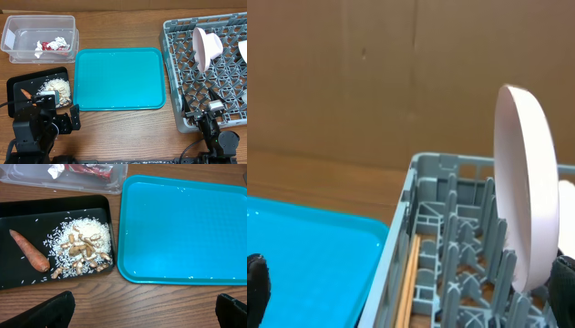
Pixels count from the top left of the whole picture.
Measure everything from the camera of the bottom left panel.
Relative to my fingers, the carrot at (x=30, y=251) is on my left.
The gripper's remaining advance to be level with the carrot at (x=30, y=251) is 0.195 meters.
